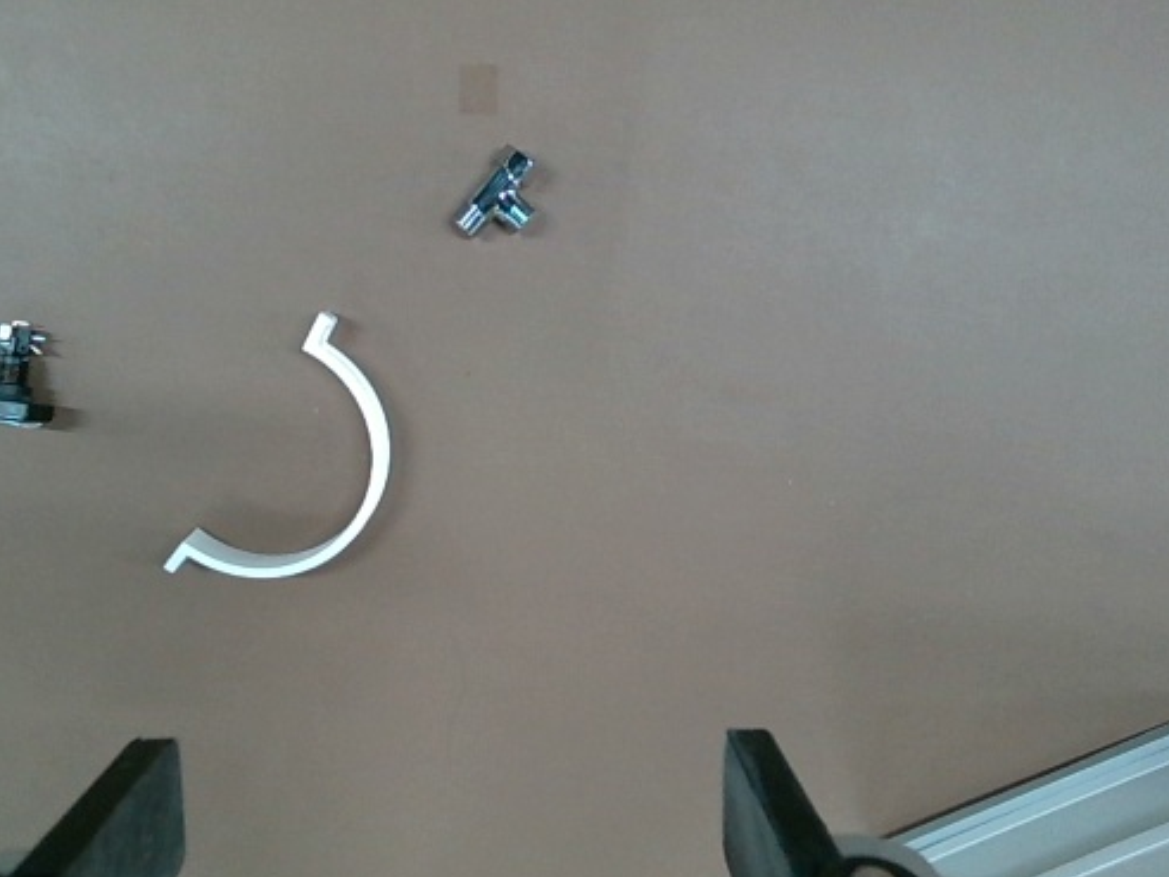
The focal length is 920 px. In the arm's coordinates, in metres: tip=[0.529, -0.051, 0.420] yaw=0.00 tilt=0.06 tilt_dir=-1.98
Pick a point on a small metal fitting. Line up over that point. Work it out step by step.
Small metal fitting: at (495, 205)
Going straight down, the gripper lands at: (516, 406)
Gap right in the image ≈ -0.010 m
Gap up in the image ≈ 0.125 m
Image right, in the arm's axes = (cos(yaw), sin(yaw)) = (cos(0.00), sin(0.00)) = (1.000, 0.000)
Image up, in the arm's axes = (-sin(yaw), cos(yaw)) = (0.000, 1.000)
Move = gap right × image right + gap up × image up = -0.010 × (1.000, 0.000) + 0.125 × (0.000, 1.000) = (-0.010, 0.125) m
Target = tip + move = (0.529, -0.051) + (-0.010, 0.125) = (0.519, 0.074) m
Distance to move = √((-0.010)² + 0.125²) = 0.125 m
Lined up before moving (within 0.02 m)? 0.125 ≥ 0.02, so no
